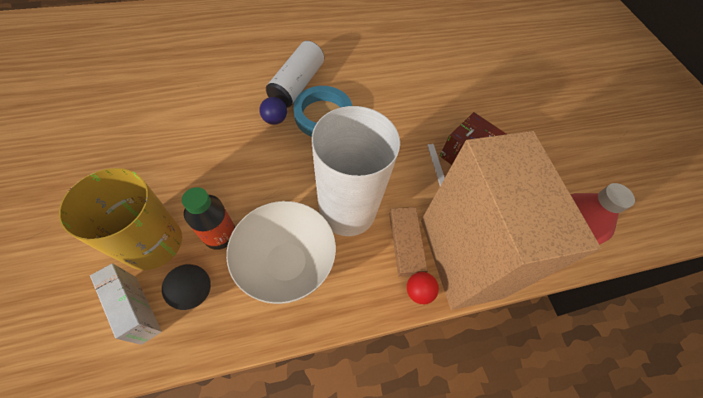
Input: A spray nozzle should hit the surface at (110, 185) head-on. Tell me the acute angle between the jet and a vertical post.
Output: ~89 degrees
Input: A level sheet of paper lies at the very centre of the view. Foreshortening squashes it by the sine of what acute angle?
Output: ~61 degrees
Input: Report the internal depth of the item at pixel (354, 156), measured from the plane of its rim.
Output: ~17 centimeters
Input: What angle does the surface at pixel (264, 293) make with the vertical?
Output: ~38 degrees
